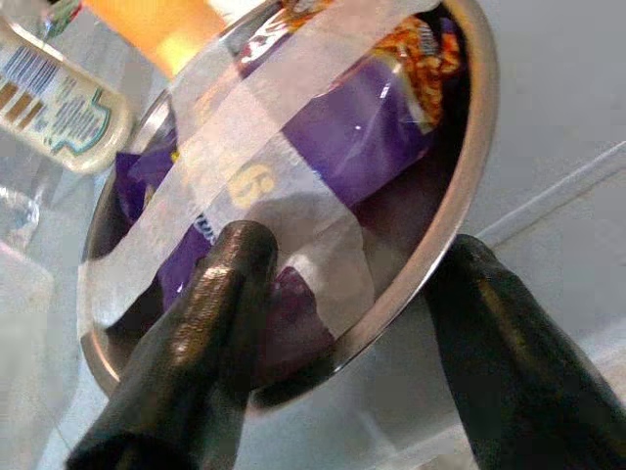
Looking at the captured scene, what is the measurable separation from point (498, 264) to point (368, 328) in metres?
0.031

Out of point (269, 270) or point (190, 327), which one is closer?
point (190, 327)

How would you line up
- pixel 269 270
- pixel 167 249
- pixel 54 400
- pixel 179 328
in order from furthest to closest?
pixel 54 400 → pixel 167 249 → pixel 269 270 → pixel 179 328

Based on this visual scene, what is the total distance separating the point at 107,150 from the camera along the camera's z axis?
232 millimetres

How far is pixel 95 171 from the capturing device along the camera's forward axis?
0.238m

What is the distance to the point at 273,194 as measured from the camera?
0.345ft

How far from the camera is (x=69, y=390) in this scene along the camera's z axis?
15.9 cm

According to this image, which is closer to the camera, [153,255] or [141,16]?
[153,255]

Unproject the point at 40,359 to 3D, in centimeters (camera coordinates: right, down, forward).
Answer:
(-12.5, 5.9, 17.9)

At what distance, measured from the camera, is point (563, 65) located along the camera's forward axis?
0.107 m

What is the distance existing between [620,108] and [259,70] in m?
0.098

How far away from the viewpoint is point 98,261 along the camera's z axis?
0.157 m

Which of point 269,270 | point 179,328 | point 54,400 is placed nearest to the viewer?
point 179,328

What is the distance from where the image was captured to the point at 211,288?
6.8 cm

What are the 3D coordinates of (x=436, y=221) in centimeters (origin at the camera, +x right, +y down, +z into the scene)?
(2.4, -0.2, 7.6)

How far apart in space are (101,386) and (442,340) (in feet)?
0.343

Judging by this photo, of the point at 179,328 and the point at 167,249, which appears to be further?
the point at 167,249

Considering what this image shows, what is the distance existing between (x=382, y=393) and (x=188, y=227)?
72 millimetres

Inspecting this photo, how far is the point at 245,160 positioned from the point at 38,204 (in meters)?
0.243

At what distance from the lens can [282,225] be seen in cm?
10.5

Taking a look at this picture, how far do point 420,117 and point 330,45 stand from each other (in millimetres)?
35

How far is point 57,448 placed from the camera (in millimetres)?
147

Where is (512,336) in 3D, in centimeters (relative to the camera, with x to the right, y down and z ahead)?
(3.2, 1.7, 6.3)
